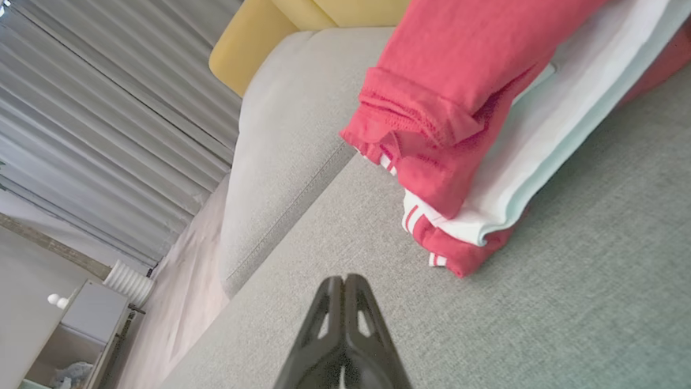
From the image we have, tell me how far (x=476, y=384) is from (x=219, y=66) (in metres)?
3.03

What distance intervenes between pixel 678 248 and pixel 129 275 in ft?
11.78

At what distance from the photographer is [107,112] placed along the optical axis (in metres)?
3.37

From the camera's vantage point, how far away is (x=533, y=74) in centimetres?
17.0

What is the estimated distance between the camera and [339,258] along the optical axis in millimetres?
266

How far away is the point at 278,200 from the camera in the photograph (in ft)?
2.06

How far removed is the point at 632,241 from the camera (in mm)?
133

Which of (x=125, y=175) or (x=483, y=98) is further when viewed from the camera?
(x=125, y=175)

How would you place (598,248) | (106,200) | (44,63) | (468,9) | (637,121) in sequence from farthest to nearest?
(106,200) > (44,63) > (468,9) > (637,121) > (598,248)

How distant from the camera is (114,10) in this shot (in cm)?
316.7

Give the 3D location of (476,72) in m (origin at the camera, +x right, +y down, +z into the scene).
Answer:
(0.053, -0.048, 0.167)

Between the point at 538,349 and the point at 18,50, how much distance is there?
4143mm

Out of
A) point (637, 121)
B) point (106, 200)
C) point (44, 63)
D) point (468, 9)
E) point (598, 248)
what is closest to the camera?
point (598, 248)

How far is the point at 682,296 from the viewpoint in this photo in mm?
113

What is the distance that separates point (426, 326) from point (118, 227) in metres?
4.15

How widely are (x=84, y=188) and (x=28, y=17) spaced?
136.5 cm

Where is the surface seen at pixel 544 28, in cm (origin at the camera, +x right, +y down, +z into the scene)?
(7.7, -6.3, 16.2)

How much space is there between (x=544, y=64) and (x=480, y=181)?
0.173ft

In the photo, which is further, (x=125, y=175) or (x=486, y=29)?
(x=125, y=175)

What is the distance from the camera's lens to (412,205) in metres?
0.22

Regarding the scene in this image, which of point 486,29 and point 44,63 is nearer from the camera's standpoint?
point 486,29

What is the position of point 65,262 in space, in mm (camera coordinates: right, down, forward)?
(-2266, 538, 3036)

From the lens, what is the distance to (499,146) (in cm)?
18.1
